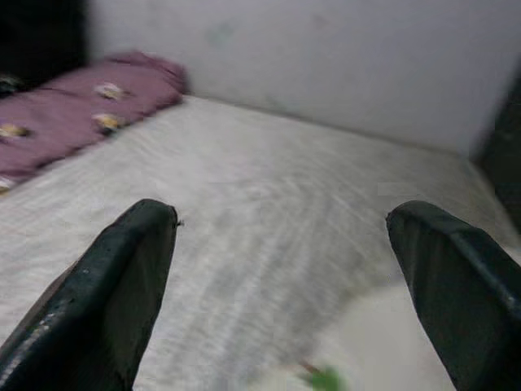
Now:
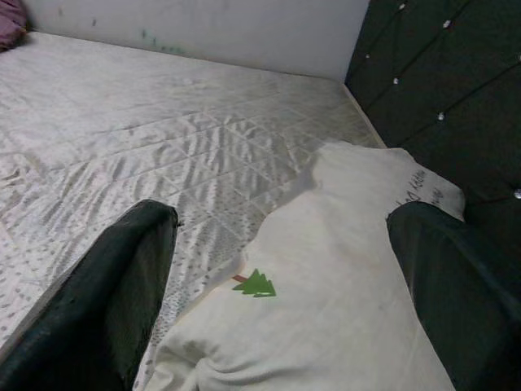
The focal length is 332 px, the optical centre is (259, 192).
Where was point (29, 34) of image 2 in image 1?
[184, 97]
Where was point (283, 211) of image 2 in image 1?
[368, 299]
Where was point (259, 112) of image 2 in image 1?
[368, 182]
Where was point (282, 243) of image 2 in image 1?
[358, 337]
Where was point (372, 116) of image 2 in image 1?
[506, 203]
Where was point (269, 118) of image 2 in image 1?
[378, 190]
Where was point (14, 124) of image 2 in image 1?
[152, 168]
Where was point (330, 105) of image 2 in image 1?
[453, 184]
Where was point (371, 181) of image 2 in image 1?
hidden
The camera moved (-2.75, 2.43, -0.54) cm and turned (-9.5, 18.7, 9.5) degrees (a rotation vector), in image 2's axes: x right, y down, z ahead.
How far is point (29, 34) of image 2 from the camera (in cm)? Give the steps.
Match in image 1: (184, 97)
Lens distortion: small
With the camera's turn undone = (184, 97) rotated by (9.5, -18.7, -9.5) degrees = (21, 40)
Shift in x = 21 - 29 = -8 px, too small to triangulate
Depth ≈ 119.7 cm
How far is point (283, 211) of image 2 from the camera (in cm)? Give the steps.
Match in image 1: (368, 299)
Lens distortion: small
With the camera's turn undone = (368, 299) rotated by (9.5, -18.7, -9.5) degrees = (265, 228)
Shift in x = 265 - 283 = -18 px
Pixels from centre = 265 - 259 = 6 px
Depth = (focal length · move right - pixels from centre · move ahead) / shift = (332 · (-2.75) - 6 · (-0.54)) / (-18) = (-913 - (-3.24)) / (-18) = -909.76 / (-18) = 50.5 cm
